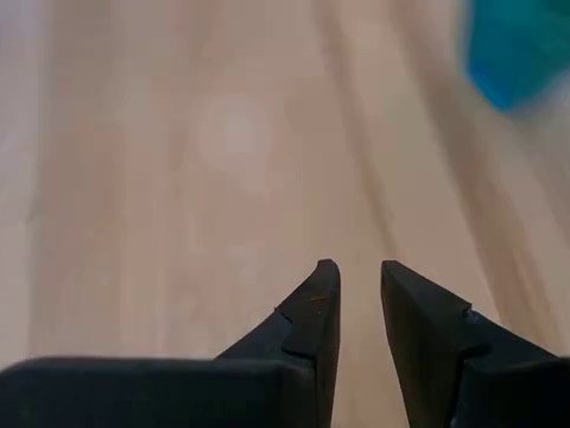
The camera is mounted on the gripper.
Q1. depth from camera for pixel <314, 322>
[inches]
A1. Around 2.7 in.

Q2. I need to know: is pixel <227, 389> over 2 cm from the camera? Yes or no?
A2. Yes.

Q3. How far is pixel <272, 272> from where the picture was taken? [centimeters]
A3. Around 20.5 cm.

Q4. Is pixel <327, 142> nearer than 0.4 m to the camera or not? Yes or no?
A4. Yes.

